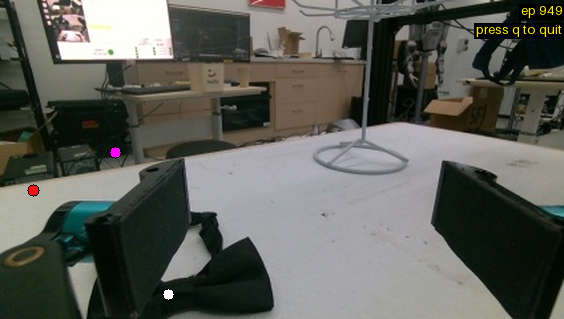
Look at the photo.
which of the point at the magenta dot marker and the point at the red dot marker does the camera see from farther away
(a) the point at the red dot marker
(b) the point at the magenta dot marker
b
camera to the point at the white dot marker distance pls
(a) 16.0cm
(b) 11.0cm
a
